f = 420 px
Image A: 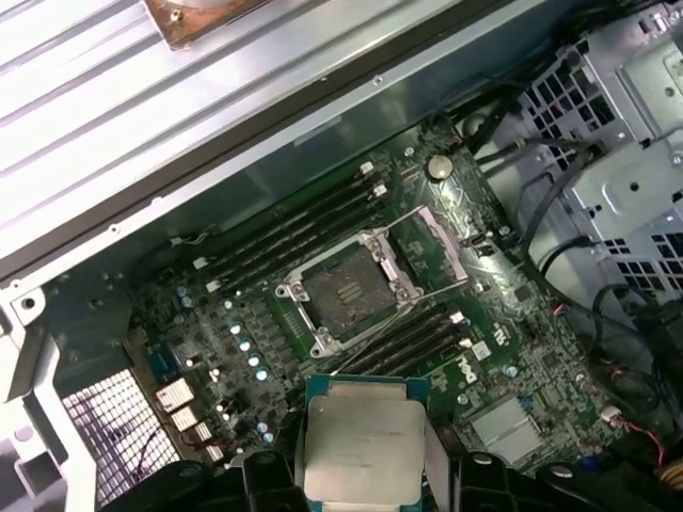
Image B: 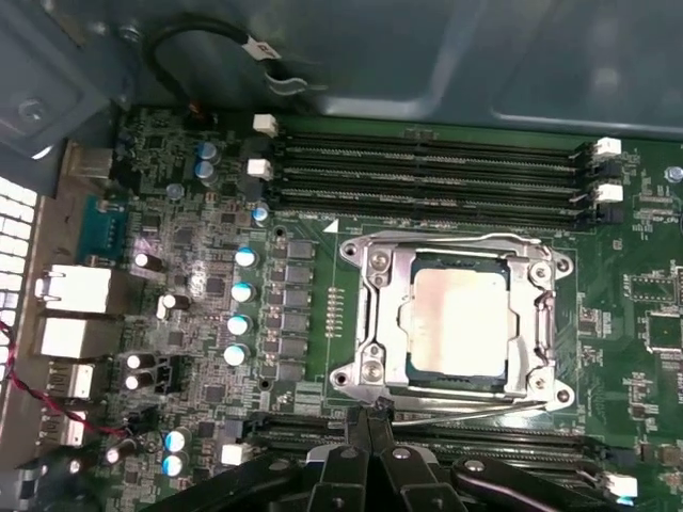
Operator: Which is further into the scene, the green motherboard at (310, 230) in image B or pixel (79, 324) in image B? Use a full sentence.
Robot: Given the green motherboard at (310, 230) in image B and pixel (79, 324) in image B, the farther one from the lens is the green motherboard at (310, 230) in image B.
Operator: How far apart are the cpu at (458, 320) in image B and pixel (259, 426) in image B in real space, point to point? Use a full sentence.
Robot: The distance separating the cpu at (458, 320) in image B and pixel (259, 426) in image B is roughly 92 millimeters.
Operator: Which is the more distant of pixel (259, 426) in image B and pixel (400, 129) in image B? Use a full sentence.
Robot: Between pixel (259, 426) in image B and pixel (400, 129) in image B, the greater distance from the camera belongs to pixel (400, 129) in image B.
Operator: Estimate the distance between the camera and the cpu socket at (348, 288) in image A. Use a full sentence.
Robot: The scene depth at the cpu socket at (348, 288) in image A is 339 millimeters.
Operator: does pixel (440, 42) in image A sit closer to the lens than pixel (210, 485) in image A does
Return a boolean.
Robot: false
